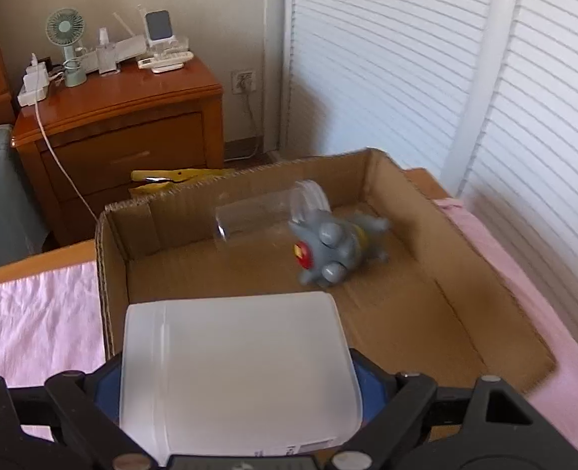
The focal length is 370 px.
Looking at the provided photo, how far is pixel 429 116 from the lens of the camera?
695 mm

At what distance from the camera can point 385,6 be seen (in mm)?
687

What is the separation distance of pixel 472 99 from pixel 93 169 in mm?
778

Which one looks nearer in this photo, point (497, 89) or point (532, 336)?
point (532, 336)

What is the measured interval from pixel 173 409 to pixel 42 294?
0.269m

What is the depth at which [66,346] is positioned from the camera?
0.251m

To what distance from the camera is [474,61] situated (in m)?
0.534

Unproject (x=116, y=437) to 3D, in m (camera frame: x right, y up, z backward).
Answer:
(-0.033, -0.040, -0.060)

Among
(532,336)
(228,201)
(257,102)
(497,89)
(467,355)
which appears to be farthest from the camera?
(257,102)

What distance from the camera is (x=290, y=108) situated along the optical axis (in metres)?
1.258

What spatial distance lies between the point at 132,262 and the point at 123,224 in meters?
0.041

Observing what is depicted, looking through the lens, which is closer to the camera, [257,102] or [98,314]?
[98,314]

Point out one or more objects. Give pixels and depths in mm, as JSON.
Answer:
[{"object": "small green fan", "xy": [66, 33], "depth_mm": 698}]

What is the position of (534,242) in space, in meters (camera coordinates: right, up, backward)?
(0.395, -0.003, -0.506)

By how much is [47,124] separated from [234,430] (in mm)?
788

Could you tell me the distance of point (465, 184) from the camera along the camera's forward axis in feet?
2.037

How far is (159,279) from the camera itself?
0.962ft

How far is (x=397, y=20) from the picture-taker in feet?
2.213
